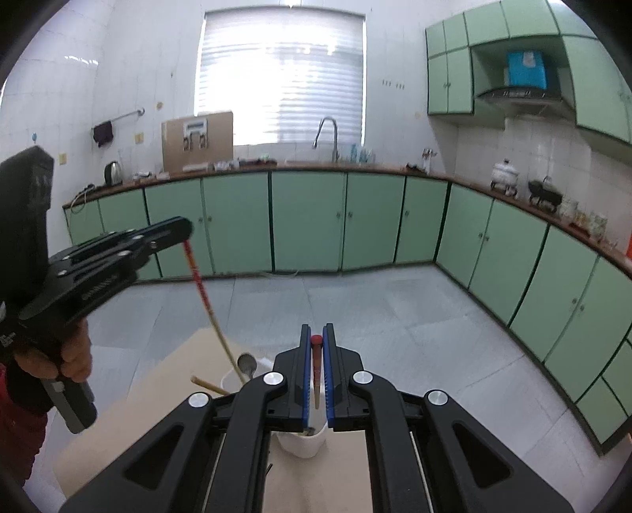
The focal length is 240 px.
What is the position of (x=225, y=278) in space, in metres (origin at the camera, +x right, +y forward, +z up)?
(-0.667, 1.705, -0.069)

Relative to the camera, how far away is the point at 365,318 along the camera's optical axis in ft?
4.520

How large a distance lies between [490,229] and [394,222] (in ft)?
2.355

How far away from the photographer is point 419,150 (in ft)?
6.610

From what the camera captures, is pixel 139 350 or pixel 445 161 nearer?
pixel 139 350

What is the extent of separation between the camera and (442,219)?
70.43 inches

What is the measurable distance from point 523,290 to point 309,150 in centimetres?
189.1

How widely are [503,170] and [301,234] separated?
5.126 ft

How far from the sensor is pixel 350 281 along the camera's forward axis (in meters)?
1.739

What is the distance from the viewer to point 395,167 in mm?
1794

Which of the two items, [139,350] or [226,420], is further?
[139,350]

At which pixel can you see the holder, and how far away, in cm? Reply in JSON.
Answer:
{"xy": [302, 444], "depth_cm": 24.1}

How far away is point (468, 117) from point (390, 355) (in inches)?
77.01

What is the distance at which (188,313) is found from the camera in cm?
132.7

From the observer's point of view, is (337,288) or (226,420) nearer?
(226,420)

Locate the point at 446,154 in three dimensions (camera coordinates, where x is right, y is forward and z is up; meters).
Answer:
(1.372, 2.074, 1.199)

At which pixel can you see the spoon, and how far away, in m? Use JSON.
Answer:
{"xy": [247, 363], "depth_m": 0.315}

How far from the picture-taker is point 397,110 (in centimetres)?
179.4

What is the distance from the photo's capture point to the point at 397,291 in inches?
64.11
